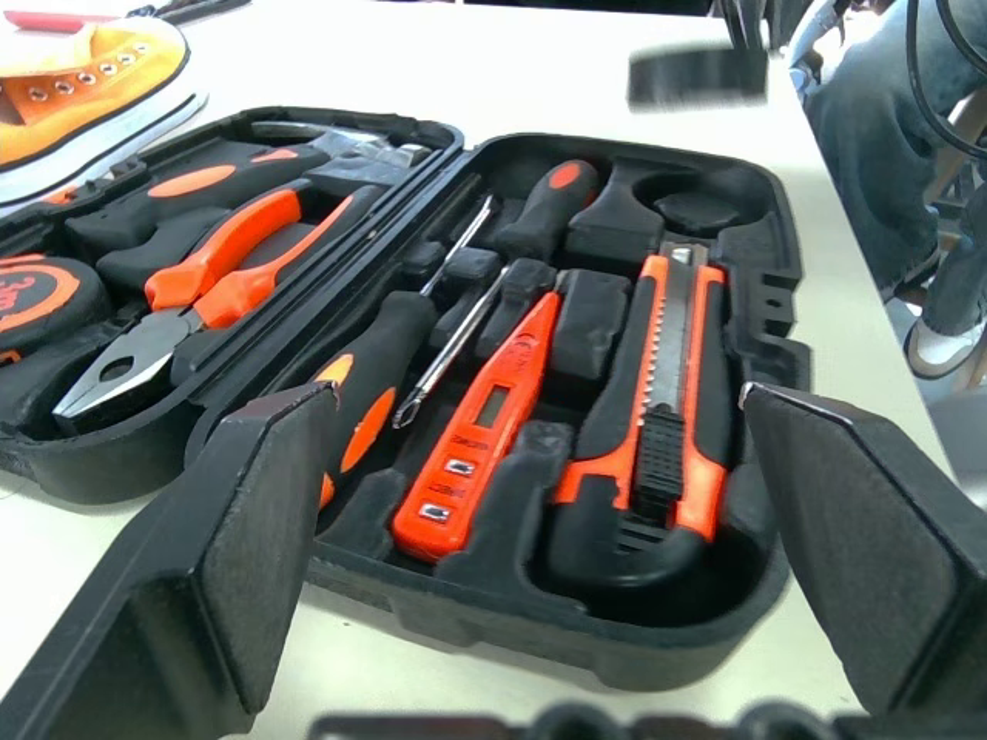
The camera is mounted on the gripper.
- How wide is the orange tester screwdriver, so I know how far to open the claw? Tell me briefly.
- Close to 1.8 cm.
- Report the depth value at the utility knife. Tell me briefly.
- Maybe 15.9 cm.
